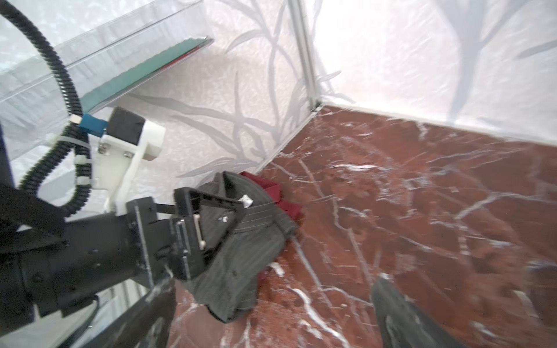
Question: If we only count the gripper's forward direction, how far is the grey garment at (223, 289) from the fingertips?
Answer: The grey garment at (223, 289): 151 mm.

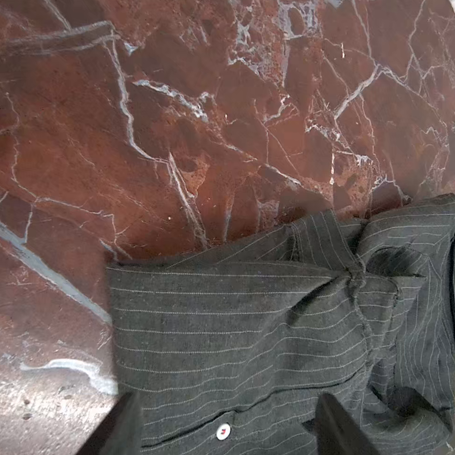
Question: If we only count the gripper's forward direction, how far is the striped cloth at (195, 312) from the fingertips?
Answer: The striped cloth at (195, 312): 100 mm.

